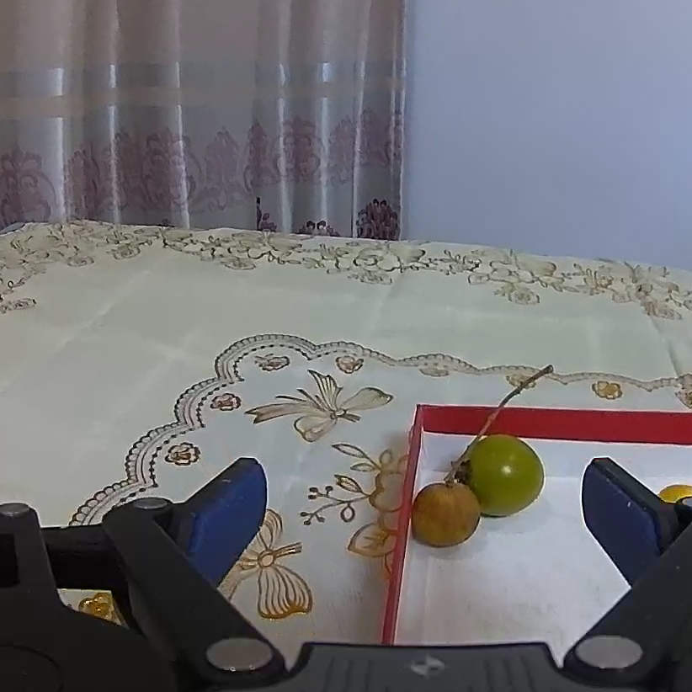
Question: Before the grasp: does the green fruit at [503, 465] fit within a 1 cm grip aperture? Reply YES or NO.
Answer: NO

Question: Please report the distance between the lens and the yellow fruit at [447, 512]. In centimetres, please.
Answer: 23.3

